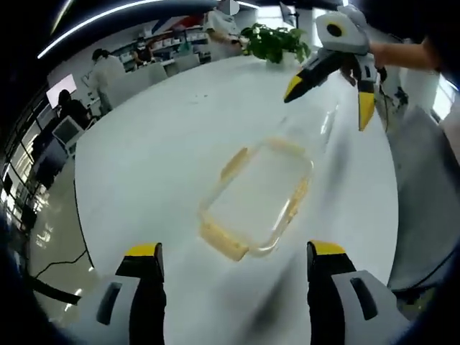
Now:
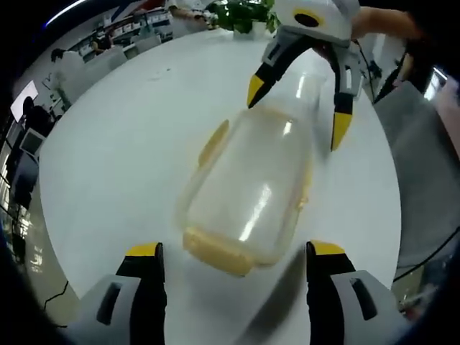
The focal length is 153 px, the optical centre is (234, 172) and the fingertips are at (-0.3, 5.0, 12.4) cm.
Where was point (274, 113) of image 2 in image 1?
[288, 145]
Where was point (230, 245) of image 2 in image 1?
[233, 234]
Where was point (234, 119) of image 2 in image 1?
[254, 146]
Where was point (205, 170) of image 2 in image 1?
[224, 183]
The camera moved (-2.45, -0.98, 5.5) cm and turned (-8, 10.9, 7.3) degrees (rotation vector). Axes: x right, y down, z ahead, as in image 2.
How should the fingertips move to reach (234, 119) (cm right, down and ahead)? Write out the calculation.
In image 1: (254, 146)
Lens distortion: small
Corrected for the turn = (254, 146) rotated by (8, -10.9, -7.3) degrees = (220, 123)
Parallax in x = 220 - 234 = -14 px
Pixels from centre = 220 - 234 = -14 px
Depth = (focal length × move right - pixels from centre × move ahead) / parallax = (153 × (-2.45) - (-14) × 5.5) / (-14) = (-374.85 - (-77)) / (-14) = -297.85 / (-14) = 21.3 cm
Right of the camera ≈ 0.0 cm
Down from the camera ≈ -7.7 cm
Offset = (right, down, depth) - fingertips = (0.0, -7.7, 21.3) - (-0.3, 5.0, 12.4) = (0.3, -12.7, 8.9) cm
Would the fingertips close on that exact spot? no
